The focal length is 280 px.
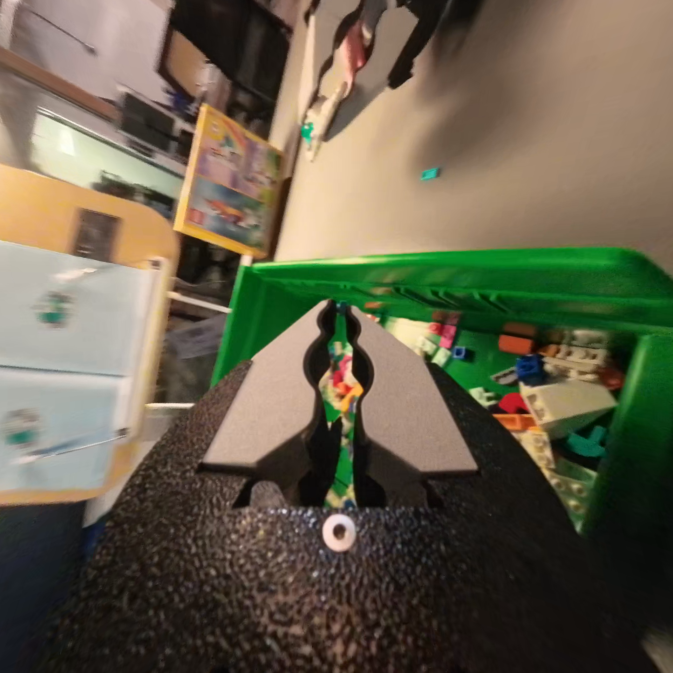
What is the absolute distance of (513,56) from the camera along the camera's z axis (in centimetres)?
20.5

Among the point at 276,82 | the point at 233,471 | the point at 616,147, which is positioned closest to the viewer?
the point at 233,471

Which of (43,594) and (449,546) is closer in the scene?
(449,546)

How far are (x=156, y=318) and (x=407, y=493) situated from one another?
0.36m

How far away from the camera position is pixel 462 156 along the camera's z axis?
0.22 metres

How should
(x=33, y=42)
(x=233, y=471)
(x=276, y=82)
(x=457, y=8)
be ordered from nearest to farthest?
(x=233, y=471) < (x=457, y=8) < (x=276, y=82) < (x=33, y=42)

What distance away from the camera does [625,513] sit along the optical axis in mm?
92

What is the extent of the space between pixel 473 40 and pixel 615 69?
13.2 cm

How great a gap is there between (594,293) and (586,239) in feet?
0.33

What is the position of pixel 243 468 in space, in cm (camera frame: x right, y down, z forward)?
(-2.1, 3.0, 6.4)

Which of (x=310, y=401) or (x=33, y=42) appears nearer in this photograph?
(x=310, y=401)

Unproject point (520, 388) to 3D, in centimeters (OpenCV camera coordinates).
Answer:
(10.7, 3.0, 16.4)

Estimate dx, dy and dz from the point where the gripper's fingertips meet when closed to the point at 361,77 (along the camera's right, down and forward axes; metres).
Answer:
(0.019, -0.187, 0.068)

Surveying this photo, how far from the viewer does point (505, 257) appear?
83mm

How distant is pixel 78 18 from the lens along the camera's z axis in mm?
4444

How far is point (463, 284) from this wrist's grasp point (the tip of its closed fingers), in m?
0.07

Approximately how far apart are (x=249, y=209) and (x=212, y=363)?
3111 mm

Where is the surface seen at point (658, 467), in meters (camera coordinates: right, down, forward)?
(0.100, 0.040, 0.087)

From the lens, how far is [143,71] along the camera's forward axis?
4.99 metres

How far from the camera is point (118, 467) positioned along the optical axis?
1.023 ft

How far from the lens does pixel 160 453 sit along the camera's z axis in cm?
6.7

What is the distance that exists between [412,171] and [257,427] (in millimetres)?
275

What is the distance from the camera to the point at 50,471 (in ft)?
0.95

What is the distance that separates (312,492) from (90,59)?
756.5 centimetres

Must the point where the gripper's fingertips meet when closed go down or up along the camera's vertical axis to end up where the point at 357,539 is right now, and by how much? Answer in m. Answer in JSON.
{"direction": "down", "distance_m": 0.050}

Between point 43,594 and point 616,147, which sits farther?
point 43,594

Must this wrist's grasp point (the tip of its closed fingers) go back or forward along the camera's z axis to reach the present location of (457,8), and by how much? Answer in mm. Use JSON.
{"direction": "forward", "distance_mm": 104}
